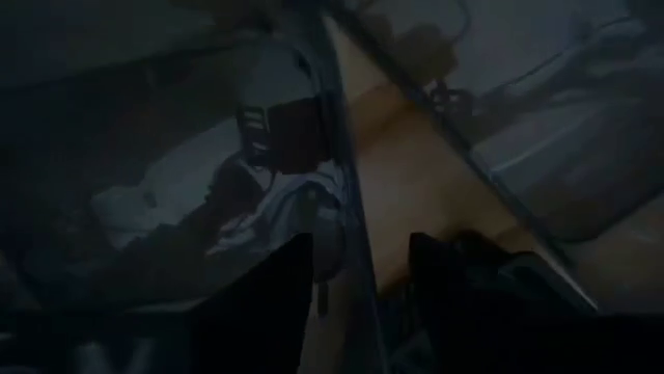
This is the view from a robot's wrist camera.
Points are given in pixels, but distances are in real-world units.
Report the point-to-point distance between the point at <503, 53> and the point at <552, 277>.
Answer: It's about 10.4cm.
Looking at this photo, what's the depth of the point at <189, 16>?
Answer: Looks like 12.8cm.
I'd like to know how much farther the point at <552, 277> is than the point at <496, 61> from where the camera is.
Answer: Around 2.0cm deeper.
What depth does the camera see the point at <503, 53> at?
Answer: Its depth is about 13.4cm.
